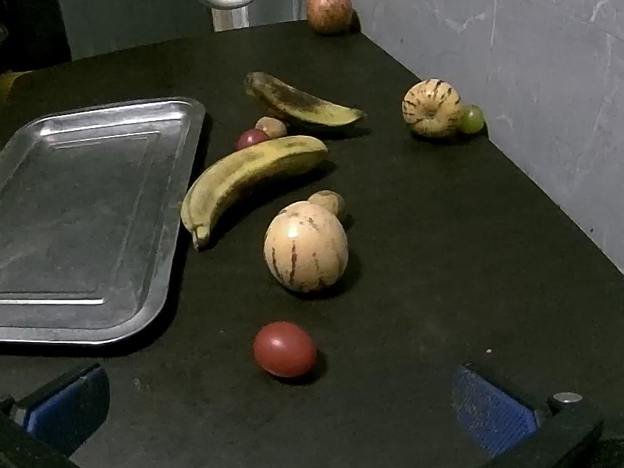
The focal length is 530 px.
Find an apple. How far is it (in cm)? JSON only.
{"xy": [330, 10], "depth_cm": 61.4}
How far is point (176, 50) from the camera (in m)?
0.633
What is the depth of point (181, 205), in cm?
35.3
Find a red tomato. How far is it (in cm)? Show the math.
Position in the image: (284, 350)
Opposite edges: (258, 333), (312, 369)
Size in the image = √((312 − 258)² + (369 − 333)²) = 65 px
Actual size ≈ 3.2 cm
Distance from the camera = focal length × actual size ÷ size in the image = 530 × 3.2 ÷ 65 = 26.1 cm
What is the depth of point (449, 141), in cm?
43.0
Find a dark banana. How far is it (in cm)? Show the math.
Position in the image: (302, 102)
Opposite edges: (245, 84), (352, 126)
Size in the image = √((352 − 245)² + (126 − 84)²) = 115 px
Actual size ≈ 9.5 cm
Distance from the camera = focal length × actual size ÷ size in the image = 530 × 9.5 ÷ 115 = 43.8 cm
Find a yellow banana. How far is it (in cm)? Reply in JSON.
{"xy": [250, 181], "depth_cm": 36.1}
